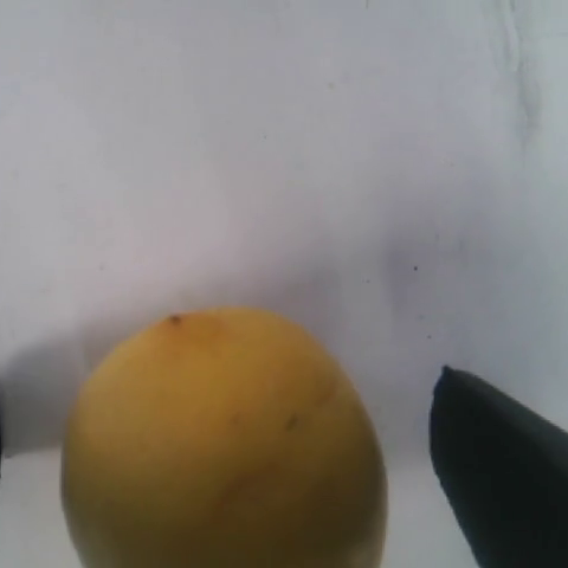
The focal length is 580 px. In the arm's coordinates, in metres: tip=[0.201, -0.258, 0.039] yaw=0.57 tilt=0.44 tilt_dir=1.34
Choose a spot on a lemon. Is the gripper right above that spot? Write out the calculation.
Lemon: at (227, 444)
Going straight down, the gripper lands at: (215, 413)
Error right in the image ≈ -0.011 m, after correcting for the viewing angle (in raw pixels, the point is right of the landing spot)
Error up in the image ≈ 0.008 m, after correcting for the viewing angle (in raw pixels, the point is below the landing spot)
Image right, in the arm's axes = (cos(yaw), sin(yaw)) = (cos(0.57), sin(0.57)) = (0.842, 0.540)
Image up, in the arm's axes = (-sin(yaw), cos(yaw)) = (-0.540, 0.842)
Move = error right × image right + error up × image up = -0.011 × (0.842, 0.540) + 0.008 × (-0.540, 0.842) = (-0.014, 0.001) m
New position = tip + move = (0.201, -0.258) + (-0.014, 0.001) = (0.187, -0.257) m
Distance to move = √((-0.014)² + 0.001²) = 0.014 m
Lined up (within 0.02 m)? 0.014 < 0.02, so yes
